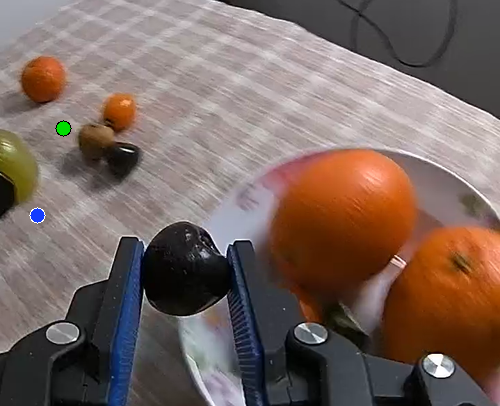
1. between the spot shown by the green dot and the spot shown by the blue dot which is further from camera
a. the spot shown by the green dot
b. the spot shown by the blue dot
a. the spot shown by the green dot
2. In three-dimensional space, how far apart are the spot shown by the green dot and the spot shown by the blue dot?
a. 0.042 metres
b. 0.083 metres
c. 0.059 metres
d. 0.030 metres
b. 0.083 metres
